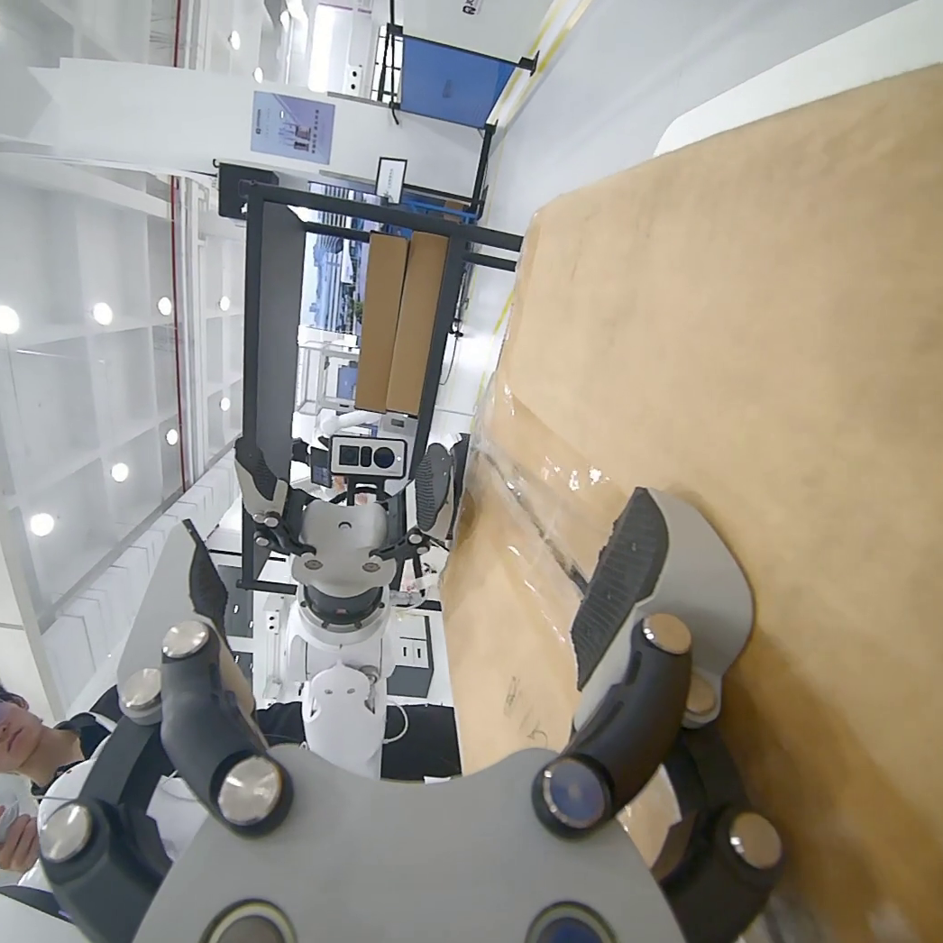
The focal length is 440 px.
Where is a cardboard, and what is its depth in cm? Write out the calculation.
Location: (389, 249)
Edge pixels: (368, 410), (390, 235)
Apparent span = sqrt((390 - 368)**2 + (410 - 235)**2) = 176 px
Actual span ~ 29.2 cm
Depth = focal length * actual span / apparent span = 440 * 29.2 / 176 = 73.0 cm
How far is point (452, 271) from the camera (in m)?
0.70
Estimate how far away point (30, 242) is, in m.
3.31
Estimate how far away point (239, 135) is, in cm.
321.3
